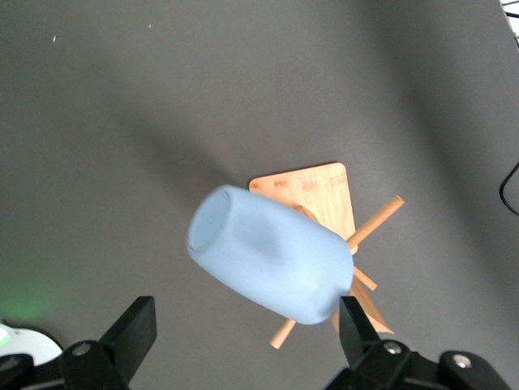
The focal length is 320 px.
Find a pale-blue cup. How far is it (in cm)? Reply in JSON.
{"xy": [272, 260], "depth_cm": 19.5}
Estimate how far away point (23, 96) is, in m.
0.498
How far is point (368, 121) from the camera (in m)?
0.511
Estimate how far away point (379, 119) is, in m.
0.511
